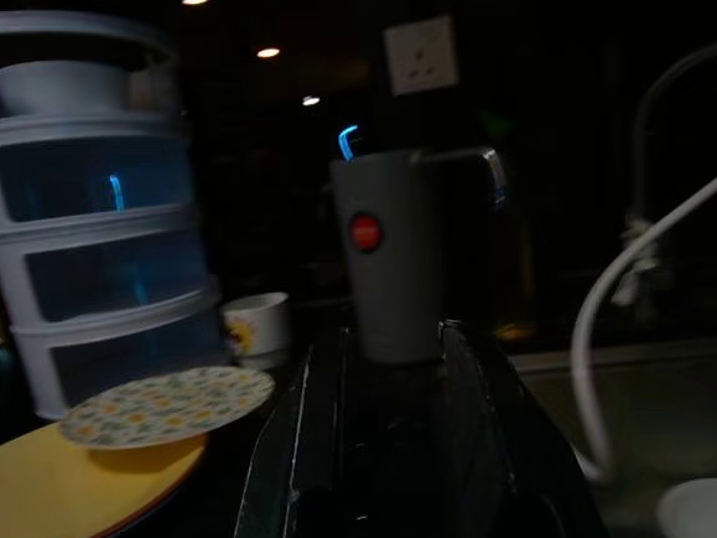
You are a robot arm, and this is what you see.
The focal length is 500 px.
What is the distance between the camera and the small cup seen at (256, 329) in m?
approx. 0.613 m
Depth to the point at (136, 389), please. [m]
approx. 0.530 m
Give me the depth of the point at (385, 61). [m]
approx. 0.635 m
